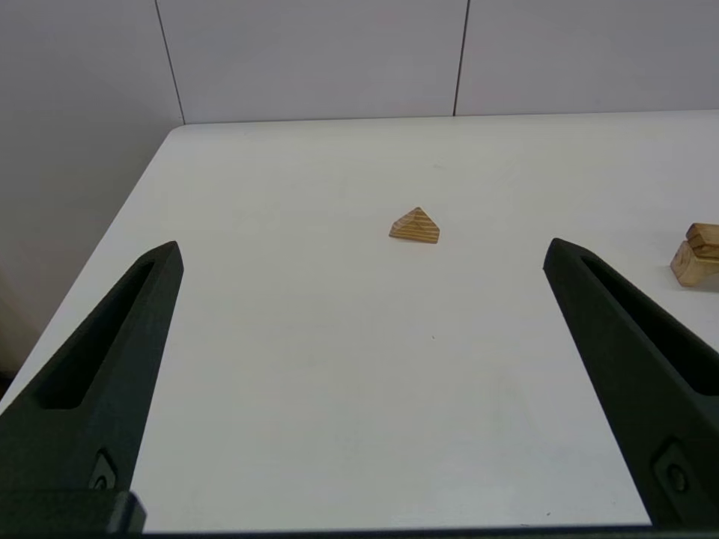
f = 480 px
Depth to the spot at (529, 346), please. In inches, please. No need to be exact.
15 in
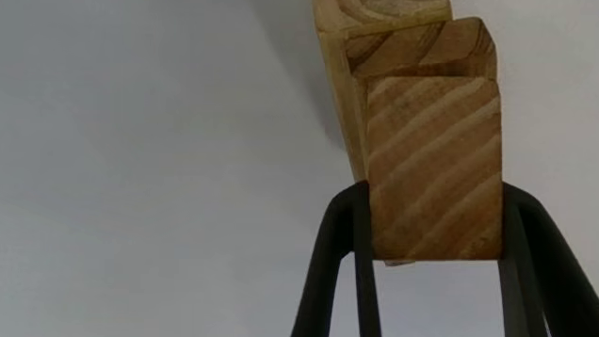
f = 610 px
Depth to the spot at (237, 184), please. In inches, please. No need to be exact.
8 in
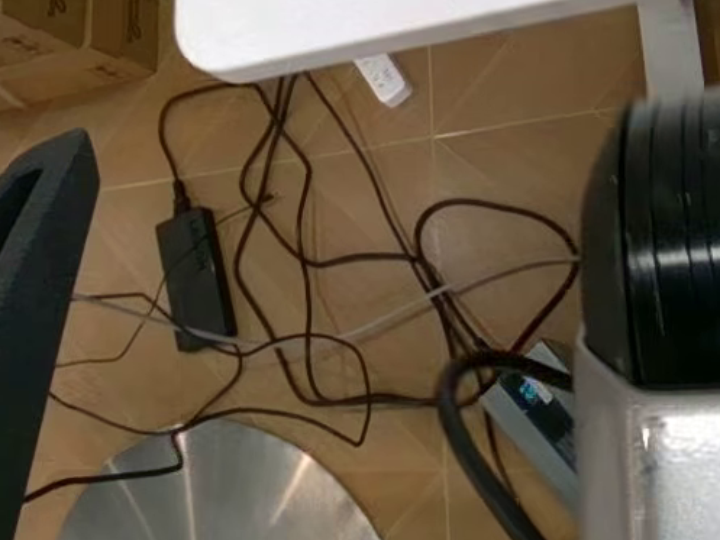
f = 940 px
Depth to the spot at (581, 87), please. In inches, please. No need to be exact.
44 in
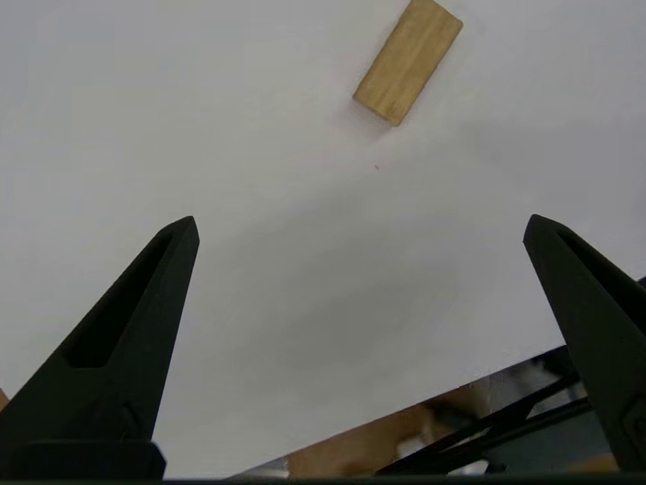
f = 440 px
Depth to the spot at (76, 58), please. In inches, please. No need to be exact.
10 in
